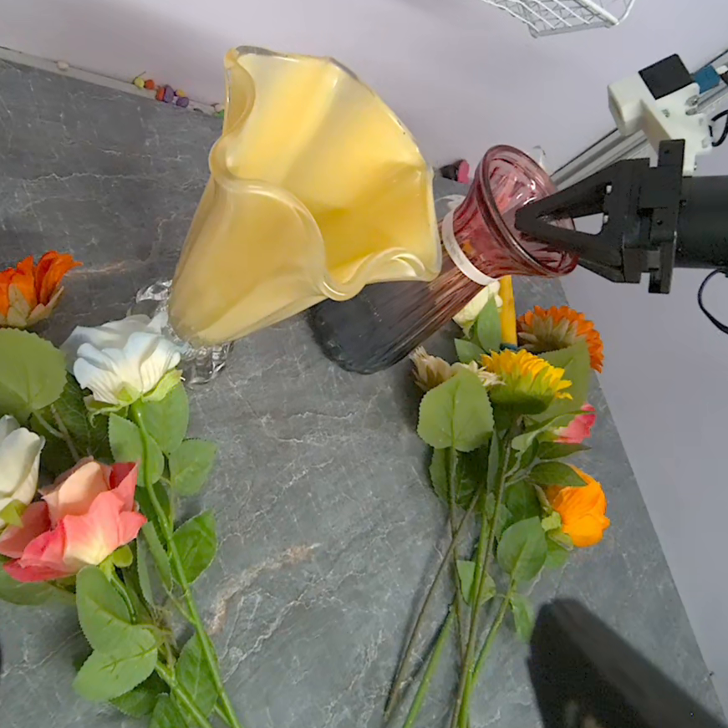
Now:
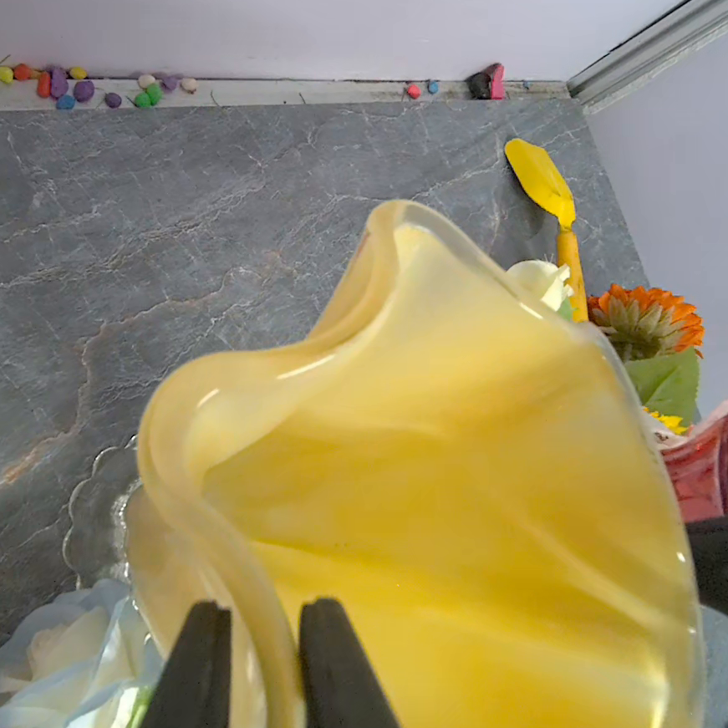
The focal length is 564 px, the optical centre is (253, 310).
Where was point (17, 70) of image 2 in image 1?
[147, 83]
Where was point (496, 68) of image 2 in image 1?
[462, 162]
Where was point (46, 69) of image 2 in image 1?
[163, 86]
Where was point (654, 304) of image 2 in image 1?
[563, 319]
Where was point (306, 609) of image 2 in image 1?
moved
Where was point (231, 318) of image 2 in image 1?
hidden
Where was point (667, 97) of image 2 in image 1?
hidden
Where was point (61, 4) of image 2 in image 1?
[182, 45]
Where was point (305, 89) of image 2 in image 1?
hidden
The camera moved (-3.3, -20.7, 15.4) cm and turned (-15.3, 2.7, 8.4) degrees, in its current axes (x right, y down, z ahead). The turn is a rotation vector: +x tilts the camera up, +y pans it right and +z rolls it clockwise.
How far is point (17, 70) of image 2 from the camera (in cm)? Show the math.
Match in image 1: (147, 83)
Lens distortion: small, but non-square pixels can throw off triangulation
Depth ≈ 34.5 cm
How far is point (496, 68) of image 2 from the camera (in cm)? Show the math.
Match in image 1: (462, 162)
Lens distortion: small, but non-square pixels can throw off triangulation
Depth ≈ 56.1 cm
